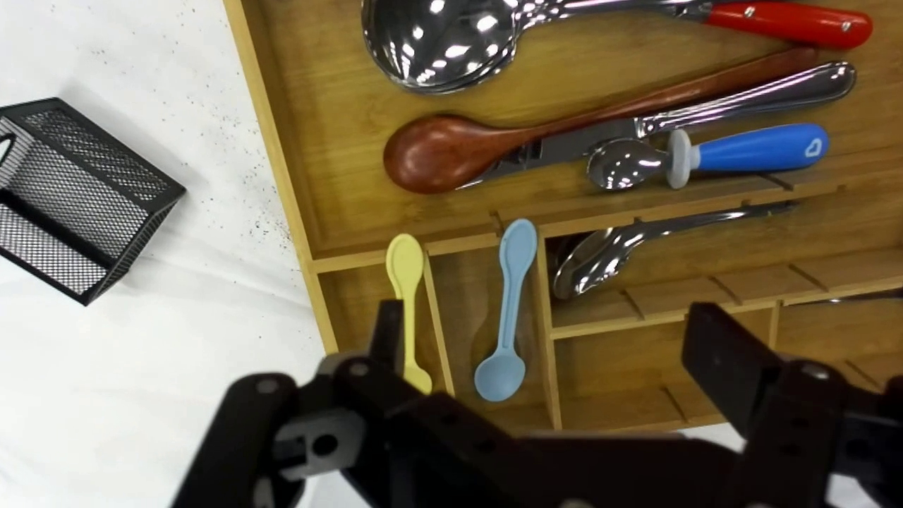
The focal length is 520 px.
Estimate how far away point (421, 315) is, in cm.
30.1
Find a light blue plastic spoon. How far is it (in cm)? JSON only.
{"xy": [503, 369], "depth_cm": 31.7}
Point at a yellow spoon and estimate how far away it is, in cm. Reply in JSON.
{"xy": [405, 252], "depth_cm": 26.5}
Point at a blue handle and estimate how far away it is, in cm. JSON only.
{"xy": [776, 149], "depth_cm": 27.2}
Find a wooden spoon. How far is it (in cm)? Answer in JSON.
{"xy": [443, 149], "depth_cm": 26.6}
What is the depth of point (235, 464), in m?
0.086
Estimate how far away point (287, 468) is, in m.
0.110
